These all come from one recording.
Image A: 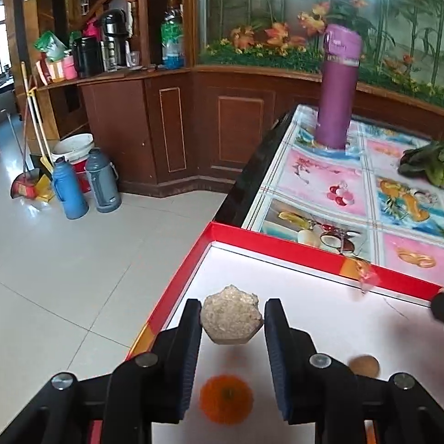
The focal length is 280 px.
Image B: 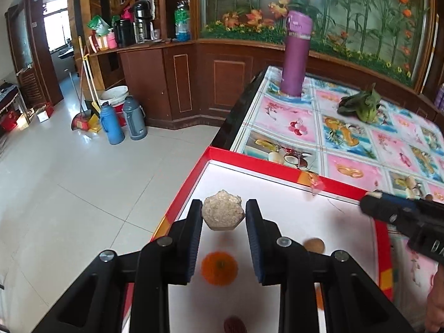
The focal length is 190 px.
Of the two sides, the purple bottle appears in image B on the right.
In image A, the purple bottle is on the right.
